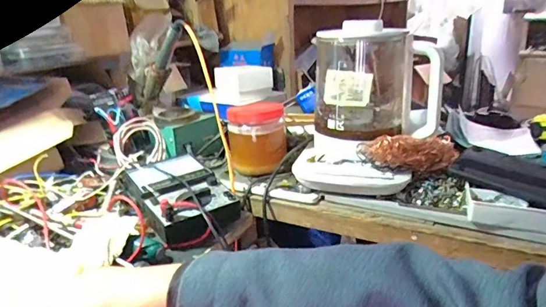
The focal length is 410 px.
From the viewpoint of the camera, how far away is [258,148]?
62.7 centimetres

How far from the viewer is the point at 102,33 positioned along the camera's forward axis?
0.735 m

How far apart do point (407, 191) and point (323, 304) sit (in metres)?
0.343

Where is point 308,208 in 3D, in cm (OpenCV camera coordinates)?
(5.0, 7.7, 57.3)

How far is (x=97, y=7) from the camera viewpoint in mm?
711

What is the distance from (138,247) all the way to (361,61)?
1.320 ft

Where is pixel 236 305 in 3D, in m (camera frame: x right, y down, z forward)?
(-0.023, 0.096, 0.258)

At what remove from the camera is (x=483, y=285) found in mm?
240

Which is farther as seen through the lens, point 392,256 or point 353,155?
point 353,155

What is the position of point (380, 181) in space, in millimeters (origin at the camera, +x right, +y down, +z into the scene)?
(144, 37, 547)

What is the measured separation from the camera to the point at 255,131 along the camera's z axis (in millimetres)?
636

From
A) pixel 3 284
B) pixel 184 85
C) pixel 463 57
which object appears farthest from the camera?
pixel 463 57

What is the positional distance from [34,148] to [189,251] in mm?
334

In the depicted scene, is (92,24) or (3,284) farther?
(92,24)

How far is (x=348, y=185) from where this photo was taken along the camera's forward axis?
552 millimetres

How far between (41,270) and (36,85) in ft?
1.232

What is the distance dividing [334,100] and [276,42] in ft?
1.091

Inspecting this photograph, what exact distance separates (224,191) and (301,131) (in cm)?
23.9

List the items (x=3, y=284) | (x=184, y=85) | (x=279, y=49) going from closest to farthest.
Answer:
(x=3, y=284) < (x=184, y=85) < (x=279, y=49)

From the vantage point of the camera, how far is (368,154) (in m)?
0.561

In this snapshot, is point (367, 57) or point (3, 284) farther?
point (367, 57)

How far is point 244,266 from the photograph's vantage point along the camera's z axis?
27.2 centimetres

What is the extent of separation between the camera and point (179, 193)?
0.539 meters
